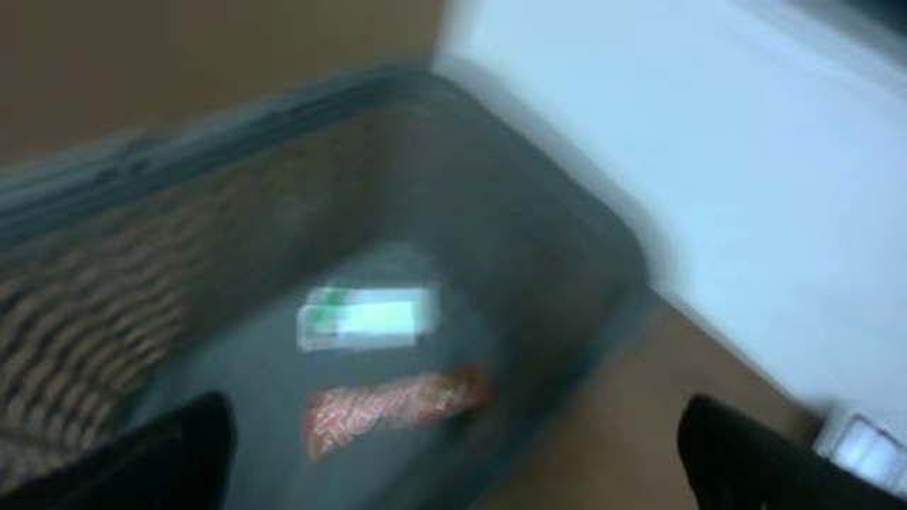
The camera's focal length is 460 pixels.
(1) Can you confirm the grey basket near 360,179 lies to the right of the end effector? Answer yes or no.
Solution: no
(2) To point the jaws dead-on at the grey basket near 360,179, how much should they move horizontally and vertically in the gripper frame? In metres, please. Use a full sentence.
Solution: Aligning the claw with the grey basket near 360,179 in the gripper's own frame takes 0.09 m to the left and 0.06 m down.
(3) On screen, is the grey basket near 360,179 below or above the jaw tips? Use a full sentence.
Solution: In the picture, the grey basket near 360,179 is above the jaw tips.
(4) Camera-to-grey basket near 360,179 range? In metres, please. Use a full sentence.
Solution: The grey basket near 360,179 is at a depth of 0.45 m.
